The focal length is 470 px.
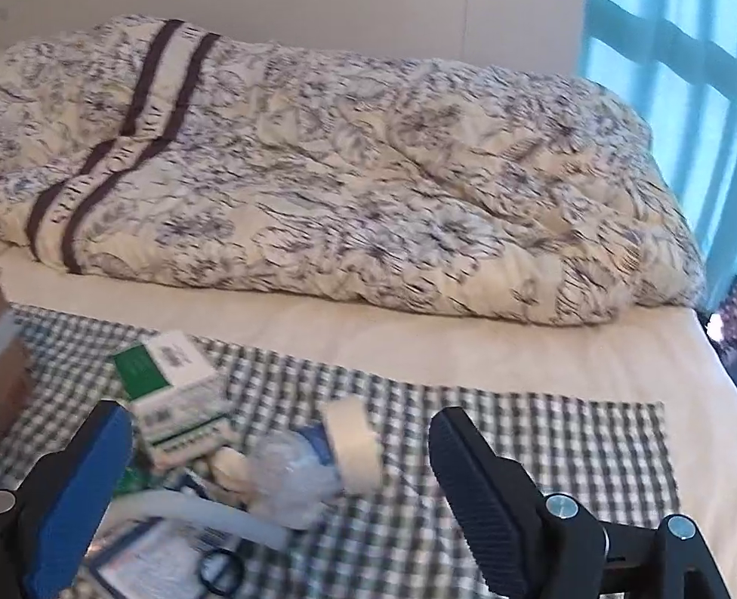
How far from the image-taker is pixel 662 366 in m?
0.51

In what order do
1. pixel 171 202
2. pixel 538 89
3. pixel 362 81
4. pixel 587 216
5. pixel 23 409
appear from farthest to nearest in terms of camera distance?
pixel 362 81
pixel 538 89
pixel 171 202
pixel 587 216
pixel 23 409

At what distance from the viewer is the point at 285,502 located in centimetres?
31.8

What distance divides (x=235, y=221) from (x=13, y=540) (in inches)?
22.74

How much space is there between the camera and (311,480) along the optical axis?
318 millimetres

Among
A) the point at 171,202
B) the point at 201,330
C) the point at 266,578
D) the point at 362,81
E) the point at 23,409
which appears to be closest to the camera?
the point at 266,578

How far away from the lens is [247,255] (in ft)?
1.88

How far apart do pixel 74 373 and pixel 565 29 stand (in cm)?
133.9

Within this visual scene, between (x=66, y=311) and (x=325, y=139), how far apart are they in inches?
20.47

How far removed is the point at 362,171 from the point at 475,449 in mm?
708

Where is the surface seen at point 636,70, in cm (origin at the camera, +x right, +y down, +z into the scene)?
(83.9, -65.3, 110.3)

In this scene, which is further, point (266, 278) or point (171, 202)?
point (171, 202)

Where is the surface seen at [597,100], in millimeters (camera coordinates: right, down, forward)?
(447, -360, 744)

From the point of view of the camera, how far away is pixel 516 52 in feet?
3.59

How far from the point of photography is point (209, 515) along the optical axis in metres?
0.29

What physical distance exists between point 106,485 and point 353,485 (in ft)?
0.89

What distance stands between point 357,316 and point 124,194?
427 mm

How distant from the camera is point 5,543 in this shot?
55 mm

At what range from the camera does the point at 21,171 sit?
66.7 cm

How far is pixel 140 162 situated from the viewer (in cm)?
74.5

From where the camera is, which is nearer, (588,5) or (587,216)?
(587,216)

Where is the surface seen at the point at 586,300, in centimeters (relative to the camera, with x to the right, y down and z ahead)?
(26.9, 0.3, 52.8)

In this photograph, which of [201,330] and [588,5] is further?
[588,5]
